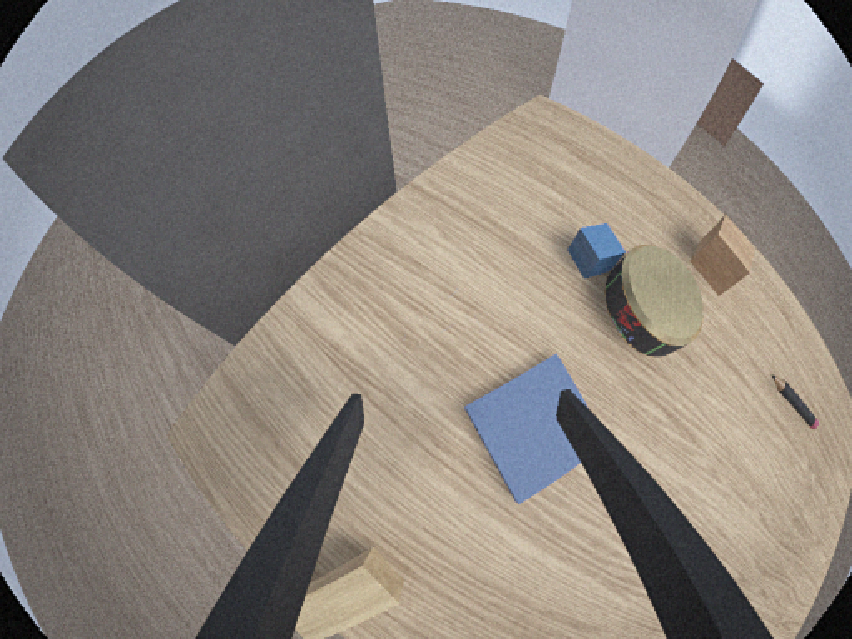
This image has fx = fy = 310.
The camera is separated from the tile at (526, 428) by 0.172 metres.
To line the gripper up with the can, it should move 0.141 metres to the right and 0.032 metres up.
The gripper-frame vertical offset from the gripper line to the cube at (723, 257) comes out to 0.072 metres up.
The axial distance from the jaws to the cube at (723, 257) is 0.100 metres.
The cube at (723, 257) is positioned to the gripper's right.
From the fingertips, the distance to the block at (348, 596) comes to 0.125 metres.
